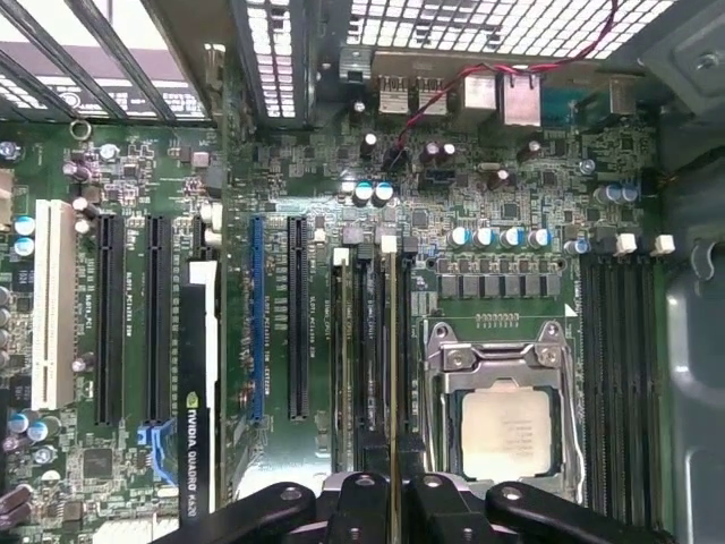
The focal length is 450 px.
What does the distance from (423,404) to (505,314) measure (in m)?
0.059

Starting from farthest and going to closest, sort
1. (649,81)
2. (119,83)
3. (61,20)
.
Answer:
1. (649,81)
2. (119,83)
3. (61,20)

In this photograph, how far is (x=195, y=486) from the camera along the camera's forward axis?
132 millimetres

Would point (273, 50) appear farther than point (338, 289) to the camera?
No

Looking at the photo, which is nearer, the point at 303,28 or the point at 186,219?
the point at 303,28

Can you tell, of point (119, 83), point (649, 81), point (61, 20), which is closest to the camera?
point (61, 20)

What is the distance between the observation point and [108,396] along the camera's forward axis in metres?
0.186

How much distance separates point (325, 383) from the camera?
0.674 feet

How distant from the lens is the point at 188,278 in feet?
0.466

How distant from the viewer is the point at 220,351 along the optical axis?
0.137 meters

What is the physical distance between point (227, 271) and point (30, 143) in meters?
0.135

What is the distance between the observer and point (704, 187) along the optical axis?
0.206 m

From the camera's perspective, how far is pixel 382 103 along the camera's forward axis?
7.87 inches

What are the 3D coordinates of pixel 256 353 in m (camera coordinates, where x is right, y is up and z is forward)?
(-0.045, -0.032, 0.196)

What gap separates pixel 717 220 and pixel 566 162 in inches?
2.77

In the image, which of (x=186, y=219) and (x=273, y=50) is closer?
(x=273, y=50)

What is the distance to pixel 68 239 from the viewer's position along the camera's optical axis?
18.9cm

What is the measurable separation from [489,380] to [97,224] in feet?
0.613

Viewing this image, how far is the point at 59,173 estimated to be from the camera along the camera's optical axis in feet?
0.647

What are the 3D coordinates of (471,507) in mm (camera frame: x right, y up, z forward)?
(27, -55, 106)

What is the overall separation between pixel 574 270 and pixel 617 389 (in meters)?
0.063

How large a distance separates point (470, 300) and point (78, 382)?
0.180m

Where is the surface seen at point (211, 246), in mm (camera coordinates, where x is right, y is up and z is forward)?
(-50, 11, 150)
